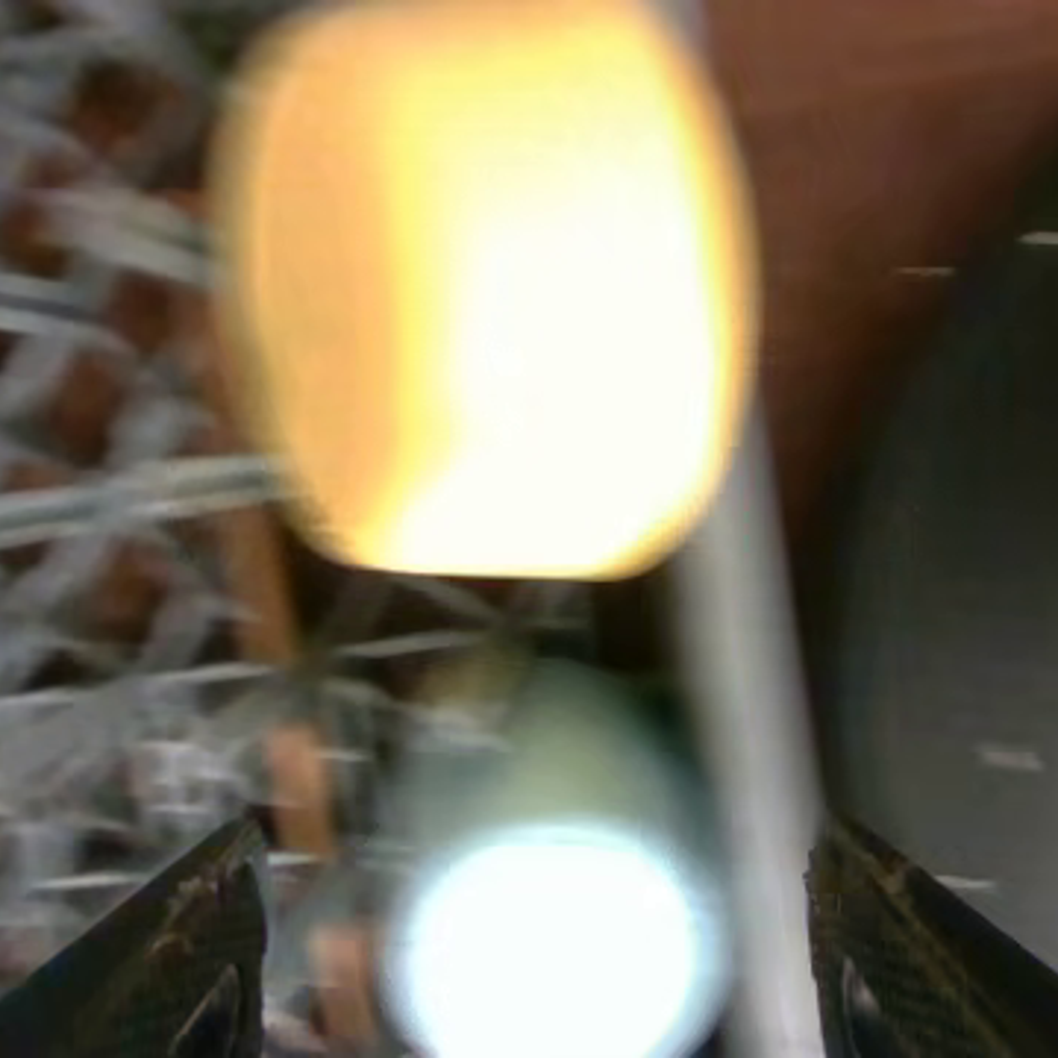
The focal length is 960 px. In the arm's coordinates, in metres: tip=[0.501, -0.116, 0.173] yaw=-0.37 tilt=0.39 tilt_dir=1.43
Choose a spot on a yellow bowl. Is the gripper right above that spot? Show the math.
Yellow bowl: at (480, 280)
Going straight down, the gripper lands at: (600, 604)
Error right in the image ≈ -0.014 m
Error up in the image ≈ 0.067 m
Image right, in the arm's axes = (cos(yaw), sin(yaw)) = (cos(-0.37), sin(-0.37)) = (0.932, -0.362)
Image up, in the arm's axes = (-sin(yaw), cos(yaw)) = (0.362, 0.932)
Move = error right × image right + error up × image up = -0.014 × (0.932, -0.362) + 0.067 × (0.362, 0.932) = (0.011, 0.068) m
New position = tip + move = (0.501, -0.116) + (0.011, 0.068) = (0.512, -0.048) m
Length of the move = √(0.011² + 0.068²) = 0.069 m
Lined up (within 0.02 m)? 0.069 ≥ 0.02, so no
